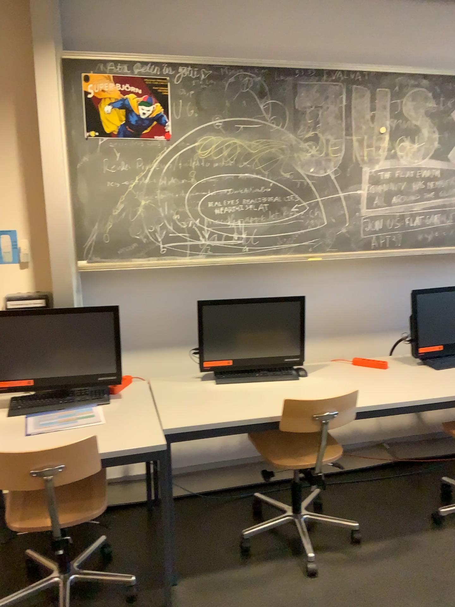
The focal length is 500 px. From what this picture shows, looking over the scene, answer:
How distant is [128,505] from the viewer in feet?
9.20

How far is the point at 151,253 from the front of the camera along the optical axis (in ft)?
8.63

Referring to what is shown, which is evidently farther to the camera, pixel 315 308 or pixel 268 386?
pixel 315 308

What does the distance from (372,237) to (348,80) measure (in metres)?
0.87

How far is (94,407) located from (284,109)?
181 centimetres

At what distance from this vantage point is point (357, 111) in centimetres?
279

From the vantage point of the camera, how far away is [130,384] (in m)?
2.60

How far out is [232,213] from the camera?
2.71 meters

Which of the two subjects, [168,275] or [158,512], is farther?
[168,275]

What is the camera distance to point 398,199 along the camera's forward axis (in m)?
2.92

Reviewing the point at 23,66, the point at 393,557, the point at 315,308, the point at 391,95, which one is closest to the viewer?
the point at 393,557

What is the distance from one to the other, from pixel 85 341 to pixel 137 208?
724 millimetres

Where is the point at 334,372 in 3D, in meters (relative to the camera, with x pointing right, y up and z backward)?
(0.59, -0.41, -2.76)

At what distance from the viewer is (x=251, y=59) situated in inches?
111

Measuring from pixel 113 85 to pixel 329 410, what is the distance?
6.07ft

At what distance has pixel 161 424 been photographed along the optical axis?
213 cm

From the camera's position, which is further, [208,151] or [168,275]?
[168,275]

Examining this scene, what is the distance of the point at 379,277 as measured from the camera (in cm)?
324

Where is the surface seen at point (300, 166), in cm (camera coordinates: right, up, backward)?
(41, 72, -276)

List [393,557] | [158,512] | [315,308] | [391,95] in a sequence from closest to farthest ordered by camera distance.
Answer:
[158,512], [393,557], [391,95], [315,308]

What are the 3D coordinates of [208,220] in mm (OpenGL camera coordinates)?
(-96, 406, -2682)

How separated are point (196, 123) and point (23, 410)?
64.2 inches

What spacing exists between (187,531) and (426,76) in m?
2.81
